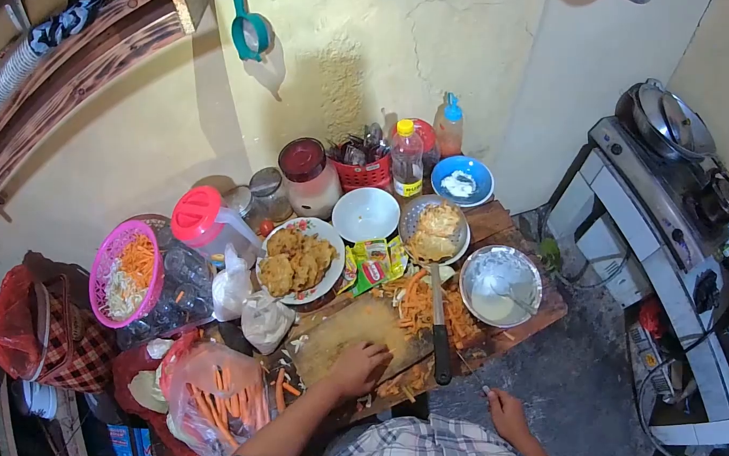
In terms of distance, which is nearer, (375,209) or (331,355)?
(331,355)

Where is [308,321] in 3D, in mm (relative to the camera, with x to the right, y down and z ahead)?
(-129, 208, 718)

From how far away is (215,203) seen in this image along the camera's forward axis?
626 mm

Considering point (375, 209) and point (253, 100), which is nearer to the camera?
point (253, 100)

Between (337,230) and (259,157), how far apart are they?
26.4cm

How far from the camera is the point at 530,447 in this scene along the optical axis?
413 millimetres

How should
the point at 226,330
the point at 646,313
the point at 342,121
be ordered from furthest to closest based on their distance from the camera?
the point at 646,313 → the point at 342,121 → the point at 226,330

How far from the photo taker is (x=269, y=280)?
71.2cm

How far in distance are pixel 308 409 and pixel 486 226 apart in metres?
0.597

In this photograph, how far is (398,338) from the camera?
2.164ft

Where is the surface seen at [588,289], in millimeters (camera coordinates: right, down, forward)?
(1198, 319, 1453)

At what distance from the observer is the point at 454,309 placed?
67.9 cm

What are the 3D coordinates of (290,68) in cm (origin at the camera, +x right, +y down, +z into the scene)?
(-15.3, -31.7, 59.5)

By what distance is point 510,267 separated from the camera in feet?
2.240

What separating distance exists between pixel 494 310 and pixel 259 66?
71.5 centimetres

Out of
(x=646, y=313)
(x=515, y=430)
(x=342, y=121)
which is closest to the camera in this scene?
(x=515, y=430)

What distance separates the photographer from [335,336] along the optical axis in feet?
2.231

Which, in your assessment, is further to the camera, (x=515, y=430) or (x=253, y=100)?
(x=253, y=100)

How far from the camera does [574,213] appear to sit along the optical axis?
146.3 cm

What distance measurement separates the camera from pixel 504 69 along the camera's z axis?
2.539ft

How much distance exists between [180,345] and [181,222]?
0.267m

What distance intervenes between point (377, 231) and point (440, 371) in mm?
419

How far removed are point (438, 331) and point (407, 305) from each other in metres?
0.147
